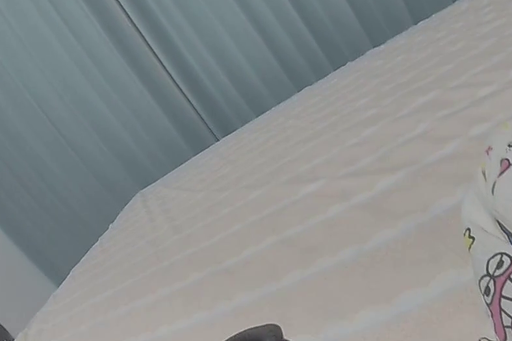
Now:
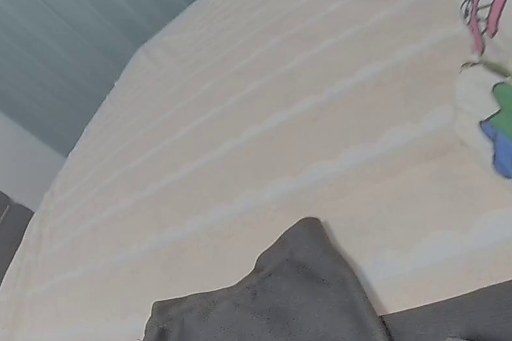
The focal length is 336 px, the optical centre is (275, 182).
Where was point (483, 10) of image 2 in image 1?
[509, 303]
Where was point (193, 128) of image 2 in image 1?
[175, 330]
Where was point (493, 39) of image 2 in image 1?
out of view
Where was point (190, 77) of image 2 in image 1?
[180, 256]
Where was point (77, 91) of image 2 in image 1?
[73, 219]
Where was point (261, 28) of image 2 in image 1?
[257, 216]
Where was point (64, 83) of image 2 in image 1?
[62, 208]
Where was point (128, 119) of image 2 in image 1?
[114, 282]
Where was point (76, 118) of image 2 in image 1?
[69, 244]
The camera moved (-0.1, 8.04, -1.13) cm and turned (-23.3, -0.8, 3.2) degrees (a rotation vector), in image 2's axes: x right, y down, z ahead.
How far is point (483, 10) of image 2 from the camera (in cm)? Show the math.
Same point in image 1: (509, 303)
Lens distortion: too large to triangulate
Depth by eye: about 14.3 cm
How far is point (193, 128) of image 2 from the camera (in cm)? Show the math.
Same point in image 1: (175, 330)
Lens distortion: too large to triangulate
Depth by eye: about 38.5 cm
